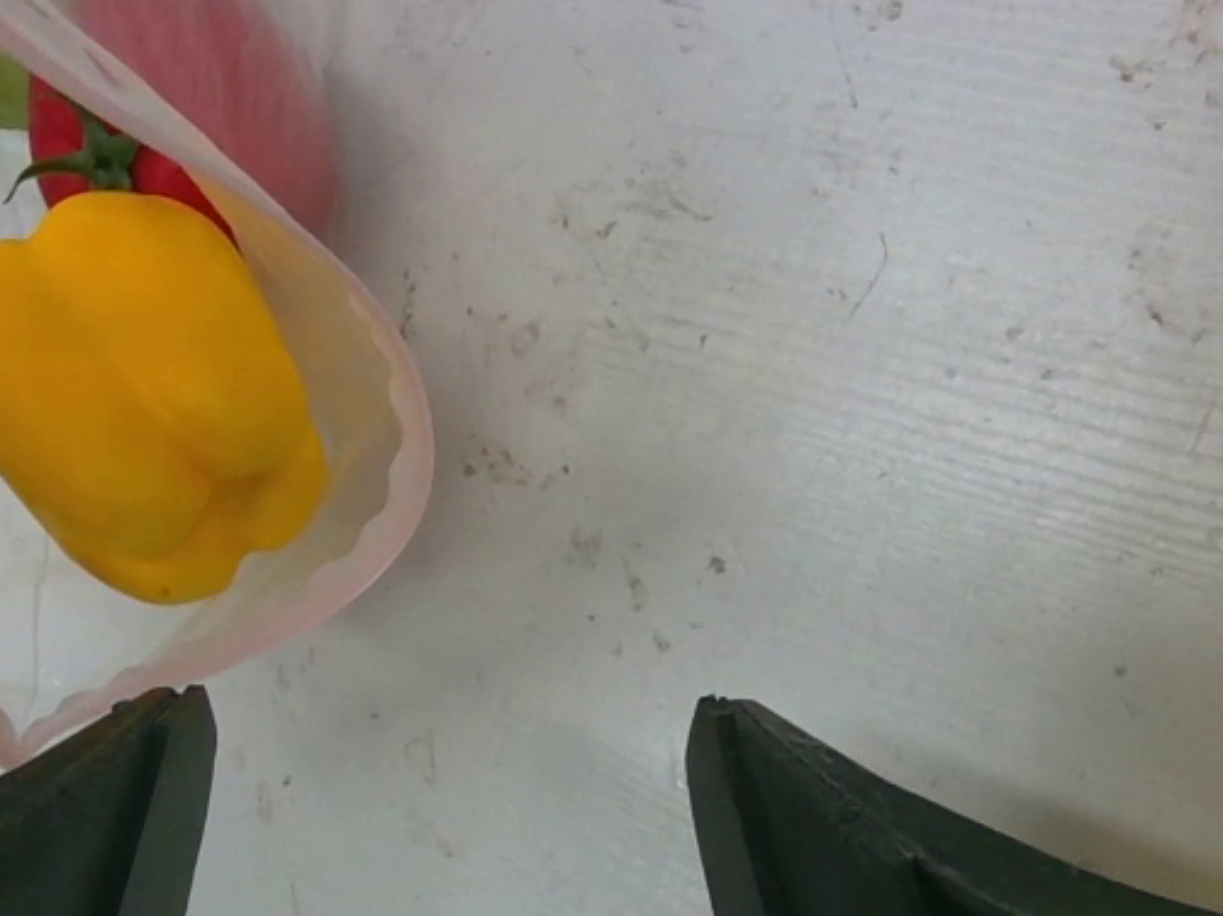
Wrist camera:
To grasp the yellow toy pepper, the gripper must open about 6 cm.
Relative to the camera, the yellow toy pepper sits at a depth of 21 cm.
